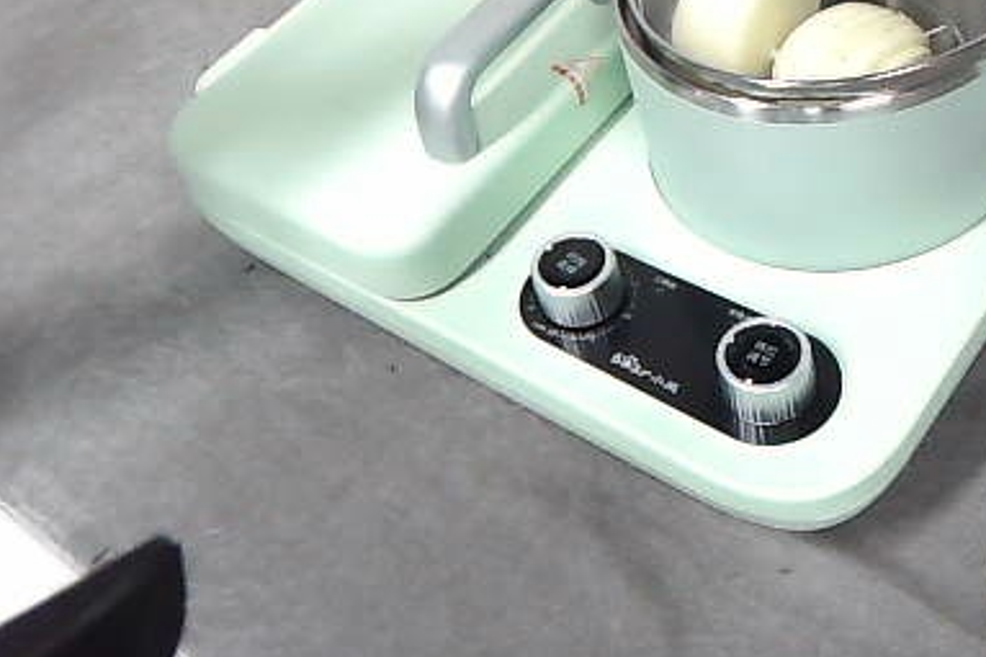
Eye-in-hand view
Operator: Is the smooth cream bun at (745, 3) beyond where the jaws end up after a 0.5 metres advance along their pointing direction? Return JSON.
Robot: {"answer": false}
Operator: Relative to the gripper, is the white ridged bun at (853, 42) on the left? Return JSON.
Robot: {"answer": false}
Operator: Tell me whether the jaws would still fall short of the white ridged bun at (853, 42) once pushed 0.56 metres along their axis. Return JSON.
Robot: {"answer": false}
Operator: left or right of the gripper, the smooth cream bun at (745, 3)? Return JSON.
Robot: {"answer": "right"}
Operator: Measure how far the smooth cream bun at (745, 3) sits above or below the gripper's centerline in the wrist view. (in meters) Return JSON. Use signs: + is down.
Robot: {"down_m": -0.015}
